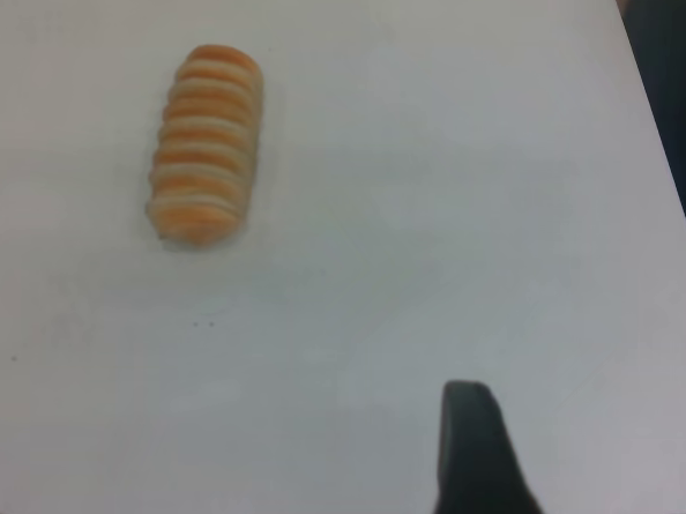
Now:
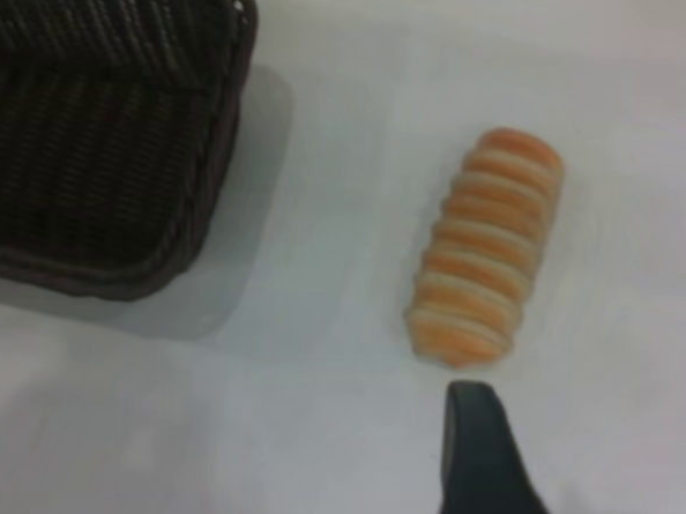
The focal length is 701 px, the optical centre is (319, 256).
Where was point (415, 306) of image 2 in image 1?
[154, 198]
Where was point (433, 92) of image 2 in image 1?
[145, 35]
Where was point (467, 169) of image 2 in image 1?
[179, 79]
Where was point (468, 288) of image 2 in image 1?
[196, 169]
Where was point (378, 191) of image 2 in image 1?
[108, 120]
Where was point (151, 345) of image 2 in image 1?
out of view
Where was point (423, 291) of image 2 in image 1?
[158, 183]
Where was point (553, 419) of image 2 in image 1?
[291, 272]
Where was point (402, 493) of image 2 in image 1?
[173, 362]
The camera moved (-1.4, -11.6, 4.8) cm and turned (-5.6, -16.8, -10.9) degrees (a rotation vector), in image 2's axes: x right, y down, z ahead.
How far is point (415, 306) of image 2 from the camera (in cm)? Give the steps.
In image 1: (154, 198)
Lens distortion: small
Without the rotation = (154, 198) rotated by (5.6, 16.8, 10.9) degrees = (381, 120)
Parallax in y = 120 - 306 = -186 px
Pixels from centre = 120 - 256 = -136 px
Depth = (focal length * move down - pixels from centre * move ahead) / parallax = (701 * (-11.6) - (-136) * 4.8) / (-186) = (-8131.6 - (-652.8)) / (-186) = -7478.8 / (-186) = 40.2 cm
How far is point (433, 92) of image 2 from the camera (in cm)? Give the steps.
In image 1: (145, 35)
Lens distortion: small
Without the rotation = (145, 35) rotated by (5.6, 16.8, 10.9) degrees = (402, -48)
Parallax in y = -48 - 92 = -140 px
Pixels from centre = -48 - 256 = -304 px
Depth = (focal length * move down - pixels from centre * move ahead) / parallax = (701 * (-11.6) - (-304) * 4.8) / (-140) = (-8131.6 - (-1459.2)) / (-140) = -6672.4 / (-140) = 47.7 cm
